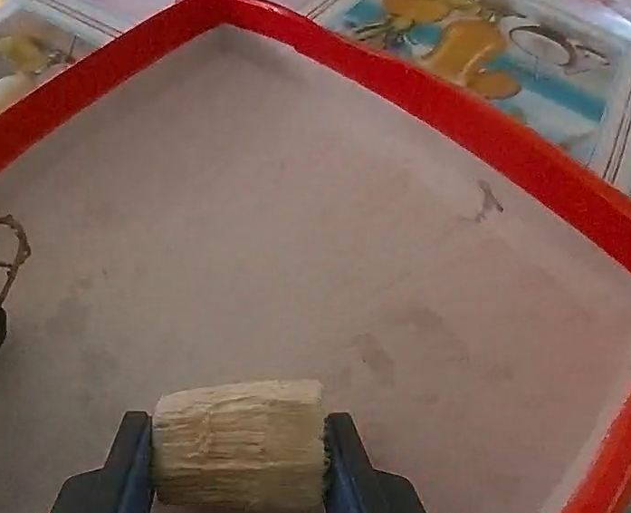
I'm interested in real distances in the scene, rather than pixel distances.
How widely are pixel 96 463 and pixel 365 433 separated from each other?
0.067 metres

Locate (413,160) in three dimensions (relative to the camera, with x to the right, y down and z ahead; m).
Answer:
(0.032, -0.031, 0.178)

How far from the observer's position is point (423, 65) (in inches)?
8.45

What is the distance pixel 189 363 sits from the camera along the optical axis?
13.9 cm

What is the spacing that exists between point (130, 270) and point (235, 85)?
0.277ft

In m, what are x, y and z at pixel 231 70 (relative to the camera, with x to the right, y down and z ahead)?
(-0.030, -0.071, 0.202)

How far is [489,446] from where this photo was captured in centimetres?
12.8

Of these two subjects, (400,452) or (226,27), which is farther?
(226,27)

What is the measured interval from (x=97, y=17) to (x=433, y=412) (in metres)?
0.227

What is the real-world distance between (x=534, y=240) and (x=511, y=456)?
6.6 cm

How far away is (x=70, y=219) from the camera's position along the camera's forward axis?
0.164 metres

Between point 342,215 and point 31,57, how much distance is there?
0.165 meters

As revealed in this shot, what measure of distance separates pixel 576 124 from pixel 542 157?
0.067 m

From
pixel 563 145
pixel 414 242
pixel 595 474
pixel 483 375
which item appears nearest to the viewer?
pixel 595 474

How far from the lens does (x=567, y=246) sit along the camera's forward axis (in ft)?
0.507

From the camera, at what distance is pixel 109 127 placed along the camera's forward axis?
0.605 feet

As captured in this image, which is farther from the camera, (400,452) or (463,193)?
(463,193)

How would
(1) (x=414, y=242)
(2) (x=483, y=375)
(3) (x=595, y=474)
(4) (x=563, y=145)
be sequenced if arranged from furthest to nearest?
(4) (x=563, y=145) → (1) (x=414, y=242) → (2) (x=483, y=375) → (3) (x=595, y=474)

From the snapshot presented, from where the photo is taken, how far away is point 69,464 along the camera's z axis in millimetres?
123

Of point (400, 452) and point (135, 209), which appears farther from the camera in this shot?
point (135, 209)

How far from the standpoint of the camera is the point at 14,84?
0.687 ft

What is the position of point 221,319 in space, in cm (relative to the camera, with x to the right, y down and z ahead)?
(-2.5, 1.7, 14.7)

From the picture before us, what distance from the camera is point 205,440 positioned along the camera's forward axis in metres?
0.105
